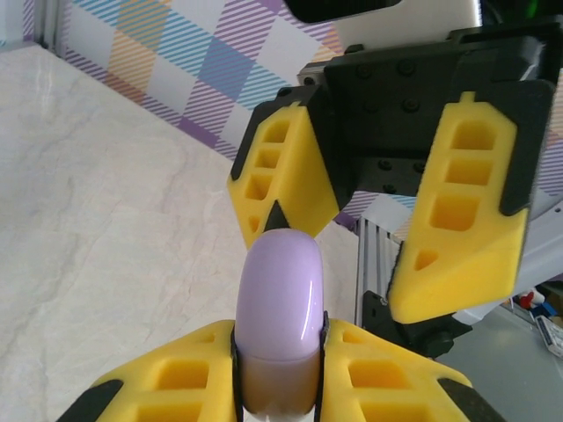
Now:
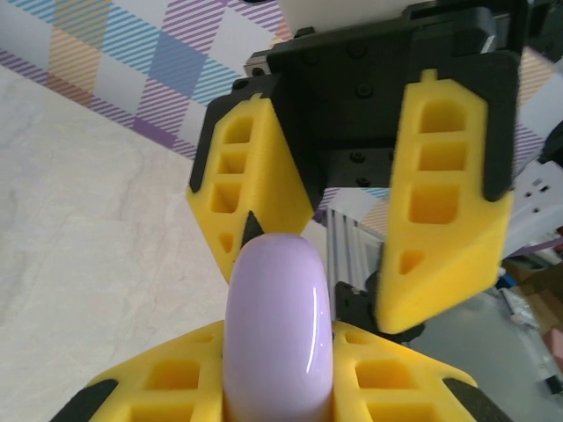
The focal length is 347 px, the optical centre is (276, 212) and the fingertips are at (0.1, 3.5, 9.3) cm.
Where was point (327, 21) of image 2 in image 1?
[377, 40]
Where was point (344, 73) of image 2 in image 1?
[391, 87]
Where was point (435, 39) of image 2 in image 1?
[478, 61]
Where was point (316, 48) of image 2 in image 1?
[368, 64]
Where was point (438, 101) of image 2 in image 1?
[472, 121]
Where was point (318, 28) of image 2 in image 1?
[368, 46]
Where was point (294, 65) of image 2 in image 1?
[339, 78]
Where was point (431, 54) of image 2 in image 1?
[472, 78]
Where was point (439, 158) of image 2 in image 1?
[465, 173]
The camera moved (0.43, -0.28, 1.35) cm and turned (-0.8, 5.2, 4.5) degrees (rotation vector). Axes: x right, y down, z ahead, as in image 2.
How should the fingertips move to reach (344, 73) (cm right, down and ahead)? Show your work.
Same point in image 1: (391, 87)
Lens distortion: small
Corrected for the turn = (391, 87) rotated by (0.8, -5.2, -4.5) degrees = (347, 77)
Shift in y = 77 − 73 = 4 px, too small to triangulate
Estimated depth ≈ 12.1 cm
Right of the camera = (x − centre x) × depth ÷ focal length = (344 − 276) × 12.1 ÷ 347 = 2.4 cm
Down from the camera = (y − centre y) × depth ÷ focal length = (73 − 212) × 12.1 ÷ 347 = -4.8 cm
Offset = (right, down, depth) − fingertips = (2.4, -4.8, 12.1) − (0.1, 3.5, 9.3) = (2.3, -8.3, 2.8) cm
Between the fingers? no
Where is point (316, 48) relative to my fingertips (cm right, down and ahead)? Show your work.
Same point in image 1: (368, 64)
Lens distortion: small
Corrected for the turn = (368, 64) rotated by (0.8, -5.2, -4.5) degrees = (324, 56)
Shift in x = 324 − 316 = 8 px, too small to triangulate
Estimated depth ≈ 11.8 cm
Right of the camera = (x − centre x) × depth ÷ focal length = (316 − 276) × 11.8 ÷ 347 = 1.4 cm
Down from the camera = (y − centre y) × depth ÷ focal length = (48 − 212) × 11.8 ÷ 347 = -5.6 cm
Offset = (right, down, depth) − fingertips = (1.4, -5.6, 11.8) − (0.1, 3.5, 9.3) = (1.3, -9.1, 2.5) cm
Between the fingers? no
